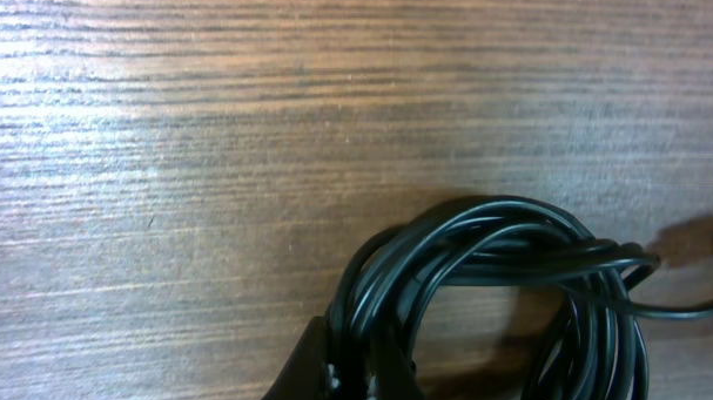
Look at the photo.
[request] Tell me the distance from the viewpoint to point column 399, row 249. Report lengths in cm.
[reply] It's about 9.8 centimetres away.
[request] Camera distance of point column 320, row 104 in cm?
[reply] It's about 10.5 centimetres away.
[request] Along the viewing direction, how far away is point column 598, row 203 in cm?
[reply] It's 12.1 centimetres away.
[request] Which is farther out, point column 82, row 28 or point column 579, row 150?
[reply] Point column 579, row 150 is further.
[request] Camera-to-point column 145, row 246 range in cm?
[reply] Somewhere near 10.3 centimetres.
[request] Estimate how far from the lens point column 79, row 83 is. Report lengths in cm.
[reply] 9.6 centimetres or so.
